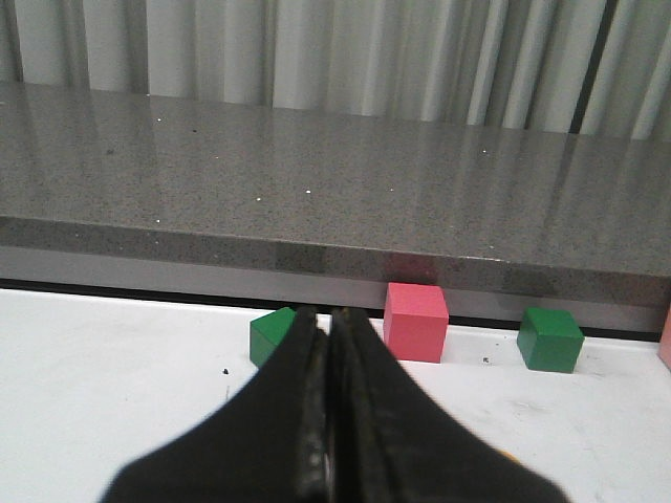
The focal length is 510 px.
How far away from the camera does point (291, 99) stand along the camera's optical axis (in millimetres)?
1136

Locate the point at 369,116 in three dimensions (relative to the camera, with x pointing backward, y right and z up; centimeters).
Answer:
(-112.8, 7.3, 24.5)

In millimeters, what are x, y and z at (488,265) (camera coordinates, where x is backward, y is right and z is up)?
(-579, 170, -42)

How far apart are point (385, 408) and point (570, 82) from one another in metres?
1.20

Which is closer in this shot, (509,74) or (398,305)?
(398,305)

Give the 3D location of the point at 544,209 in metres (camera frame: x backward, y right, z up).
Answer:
(-0.733, 0.295, 0.027)

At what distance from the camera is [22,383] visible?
481 mm

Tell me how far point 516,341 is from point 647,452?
16.6 centimetres

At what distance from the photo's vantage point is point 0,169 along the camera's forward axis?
692mm

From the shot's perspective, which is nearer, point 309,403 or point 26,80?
point 309,403

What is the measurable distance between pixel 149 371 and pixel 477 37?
0.94 meters

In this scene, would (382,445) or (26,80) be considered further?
(26,80)

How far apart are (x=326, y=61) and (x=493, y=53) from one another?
35.5 centimetres

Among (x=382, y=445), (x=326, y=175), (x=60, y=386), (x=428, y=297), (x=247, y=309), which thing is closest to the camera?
(x=382, y=445)

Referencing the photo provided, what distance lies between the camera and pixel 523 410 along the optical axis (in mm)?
503

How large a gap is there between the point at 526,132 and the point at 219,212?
2.539ft

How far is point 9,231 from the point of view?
1.910ft

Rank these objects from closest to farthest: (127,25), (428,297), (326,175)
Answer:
(428,297), (326,175), (127,25)

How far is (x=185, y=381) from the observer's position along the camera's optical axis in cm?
49.9

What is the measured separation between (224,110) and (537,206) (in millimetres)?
651

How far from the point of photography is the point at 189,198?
0.66m

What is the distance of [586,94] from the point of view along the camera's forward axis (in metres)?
1.13

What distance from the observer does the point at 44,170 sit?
701 millimetres
